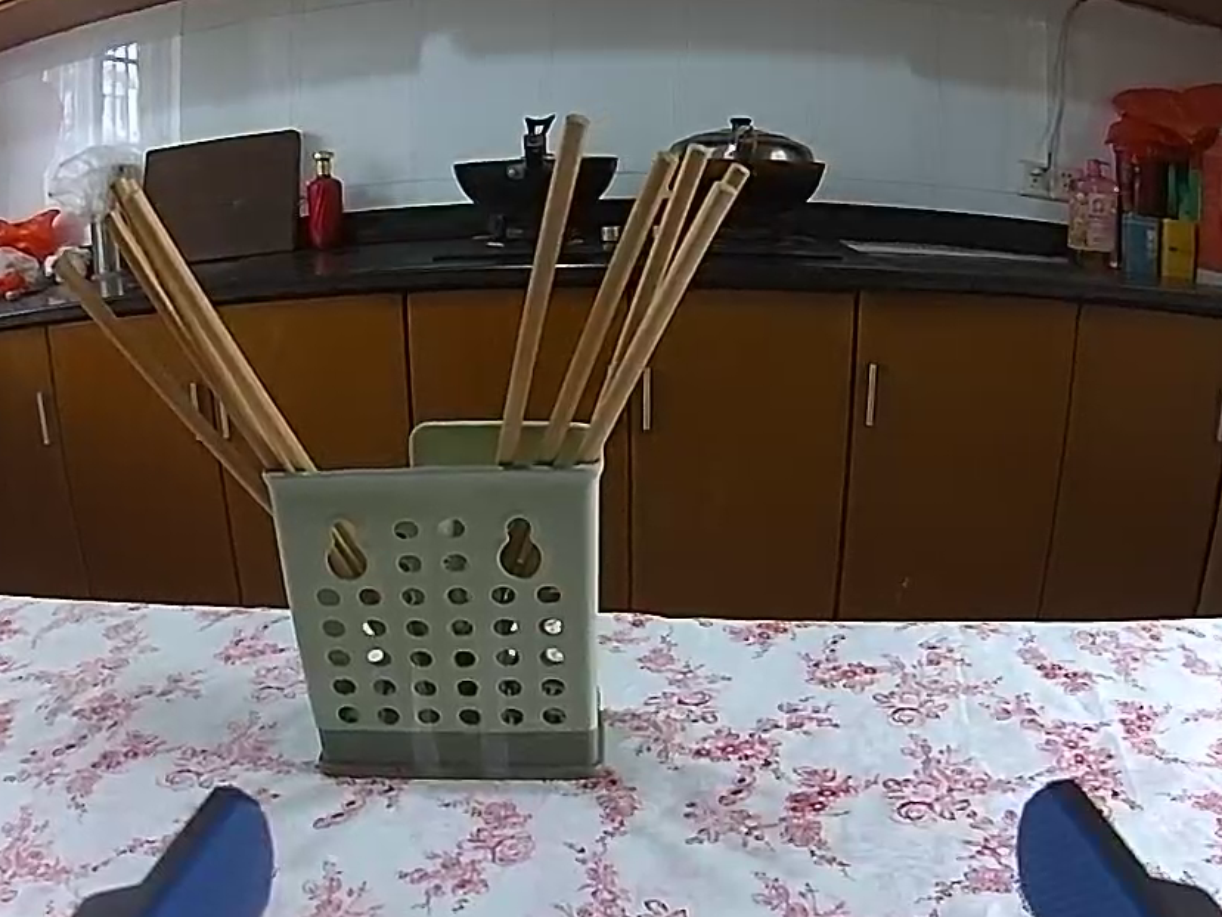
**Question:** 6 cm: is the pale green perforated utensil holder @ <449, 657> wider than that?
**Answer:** Yes

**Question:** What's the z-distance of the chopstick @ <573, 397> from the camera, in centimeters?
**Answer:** 33.0 cm

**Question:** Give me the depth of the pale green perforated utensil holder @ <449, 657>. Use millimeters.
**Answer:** 368 mm

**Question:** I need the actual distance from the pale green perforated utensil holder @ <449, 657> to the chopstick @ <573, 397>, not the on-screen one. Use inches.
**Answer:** 4.7 in

